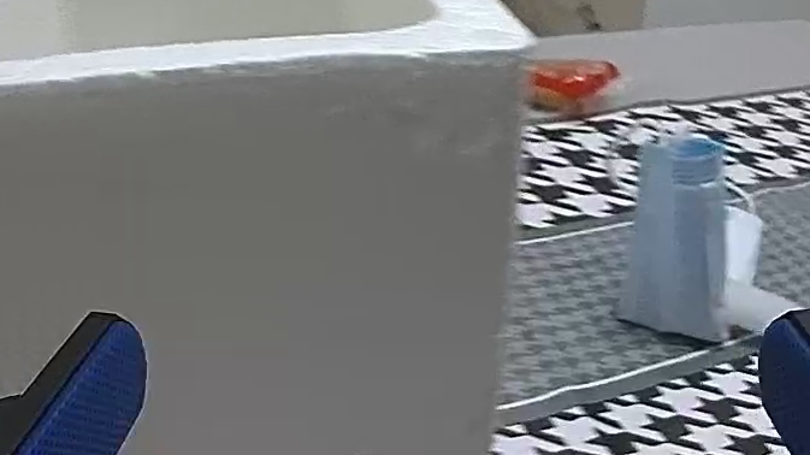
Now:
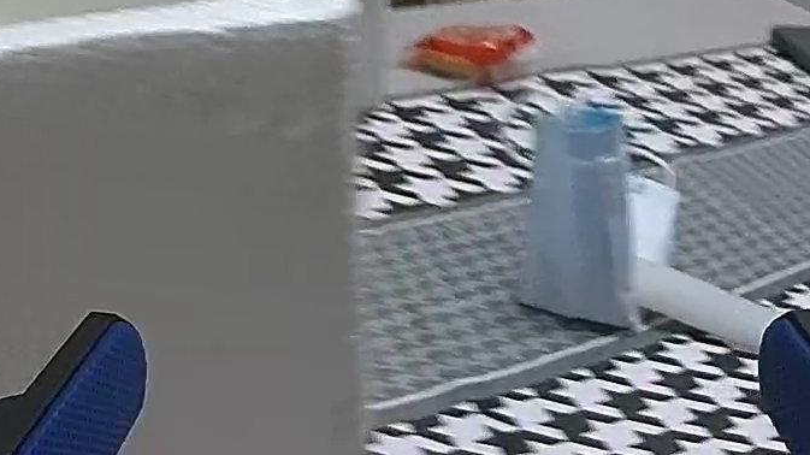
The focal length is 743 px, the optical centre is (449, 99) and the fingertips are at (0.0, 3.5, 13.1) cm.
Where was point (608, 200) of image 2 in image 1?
[708, 223]
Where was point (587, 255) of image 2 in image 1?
[686, 274]
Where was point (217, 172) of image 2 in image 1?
[401, 183]
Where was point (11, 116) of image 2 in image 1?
[217, 124]
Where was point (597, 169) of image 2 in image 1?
[699, 194]
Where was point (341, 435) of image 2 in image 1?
[475, 431]
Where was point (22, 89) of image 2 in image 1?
[232, 100]
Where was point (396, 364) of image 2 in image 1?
[509, 371]
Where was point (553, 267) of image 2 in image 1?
[653, 286]
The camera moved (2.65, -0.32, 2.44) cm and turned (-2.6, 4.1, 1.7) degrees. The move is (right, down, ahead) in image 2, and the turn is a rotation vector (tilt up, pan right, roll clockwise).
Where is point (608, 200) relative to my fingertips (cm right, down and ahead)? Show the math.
In image 1: (708, 223)
Lens distortion: too large to triangulate
Estimated depth ≈ 27.8 cm
Right of the camera ≈ 6.1 cm
Down from the camera ≈ 3.9 cm
Offset = (right, down, depth) - fingertips = (6.1, 3.9, 27.8) - (0.0, 3.5, 13.1) = (6.1, 0.4, 14.7) cm
Between the fingers? no
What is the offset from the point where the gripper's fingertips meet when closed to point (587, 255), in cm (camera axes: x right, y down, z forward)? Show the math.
In image 1: (686, 274)
Lens distortion: too large to triangulate
Estimated depth ≈ 28.5 cm
Right of the camera ≈ 5.4 cm
Down from the camera ≈ 6.1 cm
Offset = (right, down, depth) - fingertips = (5.4, 6.1, 28.5) - (0.0, 3.5, 13.1) = (5.4, 2.6, 15.4) cm
Between the fingers? no
